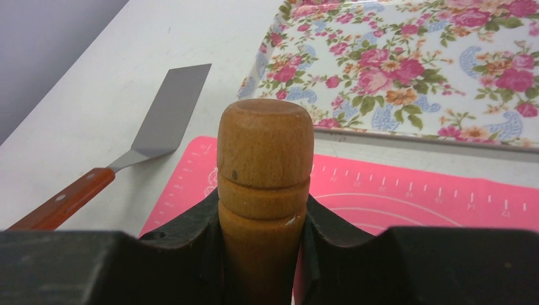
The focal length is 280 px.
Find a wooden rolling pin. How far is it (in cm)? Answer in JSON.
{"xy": [266, 135], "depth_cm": 7.0}
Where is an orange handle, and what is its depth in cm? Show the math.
Pixel: (60, 206)
Opposite edges: (56, 194), (71, 215)
Size in the image = √((71 − 56)² + (215 − 194)²) = 26 px
Physical size ≈ 2.0 cm
Distance = focal length × physical size / size in the image = 280 × 2.0 / 26 = 21.5 cm
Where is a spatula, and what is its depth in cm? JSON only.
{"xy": [157, 139], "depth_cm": 30.8}
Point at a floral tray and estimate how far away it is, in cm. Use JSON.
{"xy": [395, 68], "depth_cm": 25.3}
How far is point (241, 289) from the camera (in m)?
0.091
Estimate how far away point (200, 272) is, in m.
0.073
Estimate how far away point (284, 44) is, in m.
0.319
